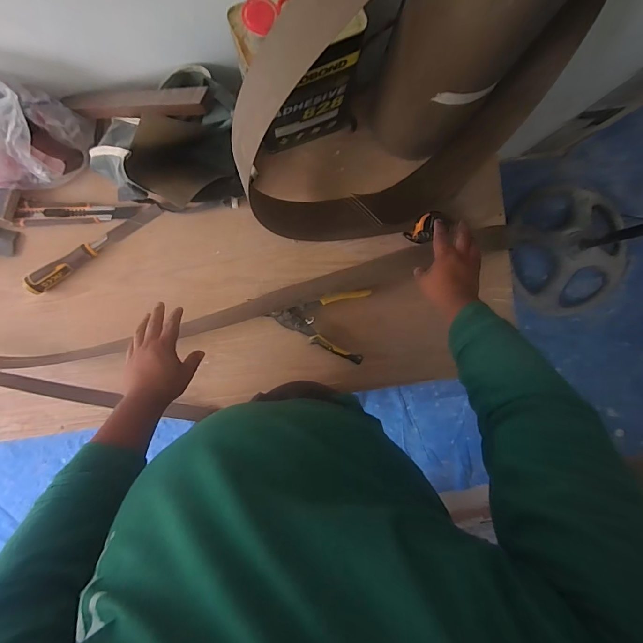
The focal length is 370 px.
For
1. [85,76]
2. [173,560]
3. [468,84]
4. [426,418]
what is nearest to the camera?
[173,560]

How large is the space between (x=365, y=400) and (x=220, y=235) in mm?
873

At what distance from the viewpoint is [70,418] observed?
71.0 centimetres

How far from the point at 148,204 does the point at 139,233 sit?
58mm

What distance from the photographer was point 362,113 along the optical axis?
694 mm

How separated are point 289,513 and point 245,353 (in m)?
0.519

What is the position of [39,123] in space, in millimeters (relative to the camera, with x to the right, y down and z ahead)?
(-477, -334, 624)

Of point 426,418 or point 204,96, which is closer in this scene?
point 204,96

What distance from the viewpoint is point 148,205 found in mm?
696

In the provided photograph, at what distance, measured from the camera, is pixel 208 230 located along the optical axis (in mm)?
702

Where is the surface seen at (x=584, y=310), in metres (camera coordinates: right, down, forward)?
(1.035, -0.043, 1.453)

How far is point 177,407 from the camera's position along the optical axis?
2.288 feet

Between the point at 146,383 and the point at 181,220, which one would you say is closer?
the point at 146,383

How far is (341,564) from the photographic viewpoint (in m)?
0.188

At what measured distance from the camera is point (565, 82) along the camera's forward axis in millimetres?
1037

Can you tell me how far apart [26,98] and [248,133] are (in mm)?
431

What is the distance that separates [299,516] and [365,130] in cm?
69.8

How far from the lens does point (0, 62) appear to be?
57.2 centimetres

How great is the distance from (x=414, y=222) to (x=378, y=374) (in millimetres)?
314

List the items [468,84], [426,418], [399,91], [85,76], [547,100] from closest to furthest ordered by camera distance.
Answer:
[468,84] → [399,91] → [85,76] → [547,100] → [426,418]

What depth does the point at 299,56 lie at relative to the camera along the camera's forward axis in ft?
1.304

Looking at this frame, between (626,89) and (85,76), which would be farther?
(626,89)

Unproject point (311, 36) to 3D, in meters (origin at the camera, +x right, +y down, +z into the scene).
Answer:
(-0.010, -0.297, 0.384)
